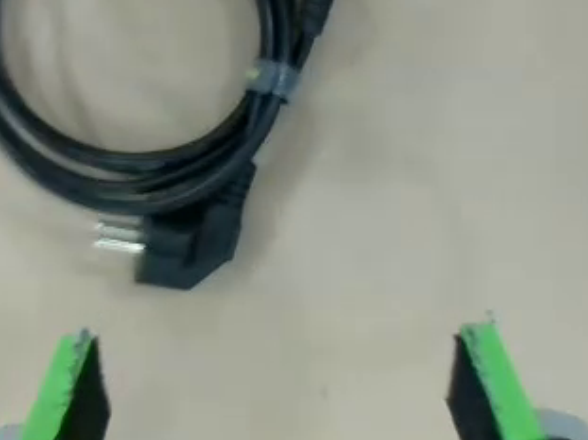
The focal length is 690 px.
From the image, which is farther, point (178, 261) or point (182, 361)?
point (182, 361)

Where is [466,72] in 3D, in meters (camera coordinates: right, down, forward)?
(0.073, -0.062, 0.280)

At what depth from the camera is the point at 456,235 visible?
28.5 centimetres

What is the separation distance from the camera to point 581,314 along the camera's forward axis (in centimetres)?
28.5

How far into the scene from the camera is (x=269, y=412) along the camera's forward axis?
0.30 m

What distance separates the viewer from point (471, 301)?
0.29 meters

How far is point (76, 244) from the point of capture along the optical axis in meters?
0.29

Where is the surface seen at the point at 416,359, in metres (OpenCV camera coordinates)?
(0.054, 0.061, 0.291)

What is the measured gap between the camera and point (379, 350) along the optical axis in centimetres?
29.1

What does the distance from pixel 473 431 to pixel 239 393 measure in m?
0.18

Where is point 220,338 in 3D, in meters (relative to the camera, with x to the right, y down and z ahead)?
(-0.032, 0.052, 0.295)

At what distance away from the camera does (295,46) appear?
0.27 meters

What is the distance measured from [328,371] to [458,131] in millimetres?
117

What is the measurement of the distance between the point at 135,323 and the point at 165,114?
9.3 cm

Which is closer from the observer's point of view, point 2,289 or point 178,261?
point 178,261

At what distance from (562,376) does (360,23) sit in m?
0.18

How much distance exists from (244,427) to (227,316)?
2.05 inches

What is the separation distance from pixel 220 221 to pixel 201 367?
2.69 inches

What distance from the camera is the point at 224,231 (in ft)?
0.91

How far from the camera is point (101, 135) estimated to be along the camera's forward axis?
29.1cm
